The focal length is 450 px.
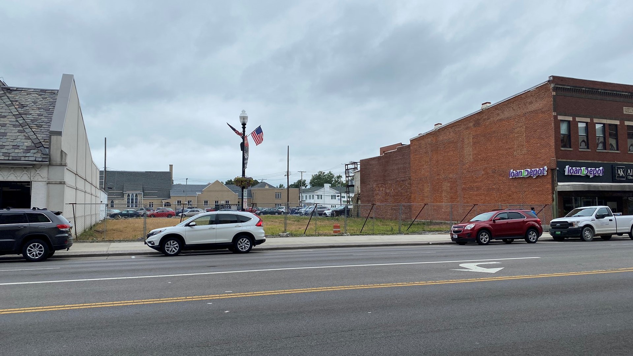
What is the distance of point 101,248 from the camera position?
17.9m

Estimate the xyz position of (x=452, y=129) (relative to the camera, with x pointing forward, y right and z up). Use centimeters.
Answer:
(3891, 1166, 421)

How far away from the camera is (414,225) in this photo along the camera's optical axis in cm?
3428

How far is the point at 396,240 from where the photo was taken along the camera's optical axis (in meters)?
22.1

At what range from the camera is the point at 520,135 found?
31.2 meters

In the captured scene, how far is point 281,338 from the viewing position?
565cm

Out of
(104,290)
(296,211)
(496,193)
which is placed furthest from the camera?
(296,211)

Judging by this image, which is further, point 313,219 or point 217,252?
point 313,219

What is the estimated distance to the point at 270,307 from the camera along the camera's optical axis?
7242 mm

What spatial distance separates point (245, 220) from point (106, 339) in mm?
11141

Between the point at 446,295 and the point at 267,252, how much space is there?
10145mm

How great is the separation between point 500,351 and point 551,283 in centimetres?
494

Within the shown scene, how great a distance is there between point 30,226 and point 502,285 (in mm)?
13633

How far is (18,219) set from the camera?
46.5ft

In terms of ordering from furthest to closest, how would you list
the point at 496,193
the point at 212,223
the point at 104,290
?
the point at 496,193
the point at 212,223
the point at 104,290

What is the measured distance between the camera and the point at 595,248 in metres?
17.3

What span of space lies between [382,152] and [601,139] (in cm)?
4119

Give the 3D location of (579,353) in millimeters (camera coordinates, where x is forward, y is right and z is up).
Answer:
(5137, 2986, -1995)

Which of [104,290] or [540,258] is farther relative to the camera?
[540,258]

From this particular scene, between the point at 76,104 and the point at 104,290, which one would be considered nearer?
the point at 104,290

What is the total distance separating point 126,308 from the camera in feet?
23.8

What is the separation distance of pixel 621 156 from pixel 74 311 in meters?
34.3

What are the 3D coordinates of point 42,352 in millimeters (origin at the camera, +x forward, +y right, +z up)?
(5133, -3107, -1982)
